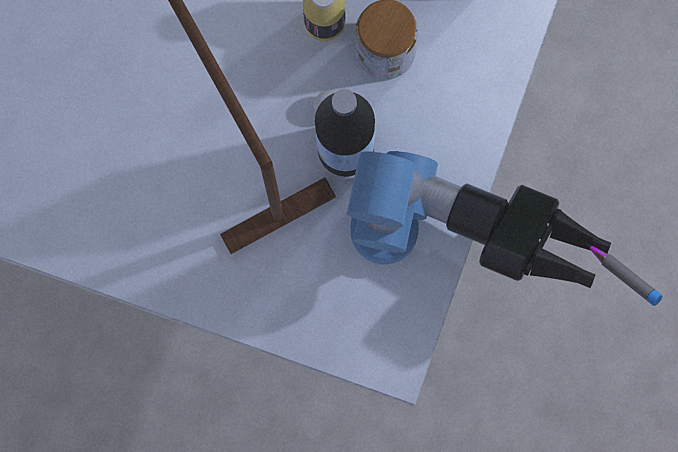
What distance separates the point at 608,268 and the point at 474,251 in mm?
806

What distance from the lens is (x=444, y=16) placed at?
117.52 inches

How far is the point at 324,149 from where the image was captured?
2819mm

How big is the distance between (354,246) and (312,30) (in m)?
0.295

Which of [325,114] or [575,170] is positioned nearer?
[325,114]

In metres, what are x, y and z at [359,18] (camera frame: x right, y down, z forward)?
(0.027, -0.269, 2.852)

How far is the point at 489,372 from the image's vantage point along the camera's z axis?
11.796ft

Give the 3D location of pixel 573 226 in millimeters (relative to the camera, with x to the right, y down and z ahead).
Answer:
(303, 0, 2852)

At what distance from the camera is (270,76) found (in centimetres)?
297.4

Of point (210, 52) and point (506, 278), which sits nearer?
point (210, 52)

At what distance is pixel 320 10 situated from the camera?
9.410ft

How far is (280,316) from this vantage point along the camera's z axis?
115.08 inches

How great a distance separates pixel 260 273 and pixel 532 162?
851 millimetres

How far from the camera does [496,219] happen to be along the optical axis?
111.20 inches

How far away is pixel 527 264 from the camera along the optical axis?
2.799 m

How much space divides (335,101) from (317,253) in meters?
0.334
